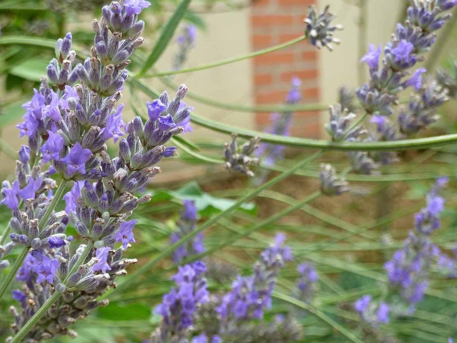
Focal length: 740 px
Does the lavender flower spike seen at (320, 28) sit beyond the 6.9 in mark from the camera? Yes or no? yes
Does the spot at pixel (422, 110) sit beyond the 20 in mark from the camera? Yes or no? no
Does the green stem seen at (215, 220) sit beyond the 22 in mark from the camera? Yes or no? no
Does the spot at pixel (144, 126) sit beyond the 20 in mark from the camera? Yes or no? no
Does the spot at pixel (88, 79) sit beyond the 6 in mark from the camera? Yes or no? yes
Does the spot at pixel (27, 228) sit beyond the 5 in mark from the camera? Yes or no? yes
